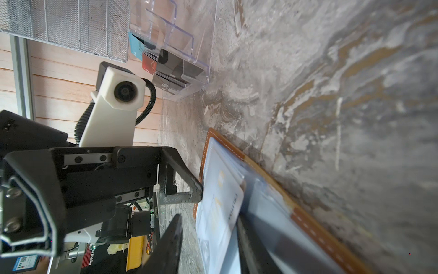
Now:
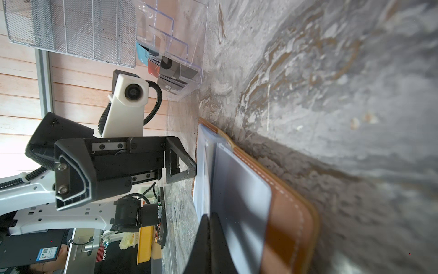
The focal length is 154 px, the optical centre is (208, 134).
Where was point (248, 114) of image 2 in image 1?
[292, 136]
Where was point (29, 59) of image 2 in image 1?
[3, 46]
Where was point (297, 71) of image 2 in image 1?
[420, 81]
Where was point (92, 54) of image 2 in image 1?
[78, 44]
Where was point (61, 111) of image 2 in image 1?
[42, 108]
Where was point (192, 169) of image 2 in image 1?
[196, 193]
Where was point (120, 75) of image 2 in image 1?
[109, 69]
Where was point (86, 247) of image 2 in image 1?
[70, 254]
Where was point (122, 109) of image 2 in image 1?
[108, 111]
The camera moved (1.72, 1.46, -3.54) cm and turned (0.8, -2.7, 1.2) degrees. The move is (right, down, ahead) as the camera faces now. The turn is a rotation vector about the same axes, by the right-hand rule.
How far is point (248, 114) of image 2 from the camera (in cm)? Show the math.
Match in image 1: (292, 136)
Lens distortion: small
Corrected for the turn = (292, 136) rotated by (-0.8, 2.7, -1.2) degrees = (302, 136)
Parallax in x = 302 − 248 = 54 px
Pixels from centre = 302 − 208 = 94 px
Depth = (focal length × move right − pixels from centre × move ahead) ÷ parallax = (154 × 1.72 − 94 × (-3.54)) ÷ 54 = (264.88 − (-332.76)) ÷ 54 = 597.64 ÷ 54 = 11.1 cm
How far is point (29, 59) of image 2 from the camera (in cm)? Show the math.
Match in image 1: (3, 46)
Lens distortion: small, but non-square pixels can throw off triangulation
Estimated depth ≈ 53.3 cm
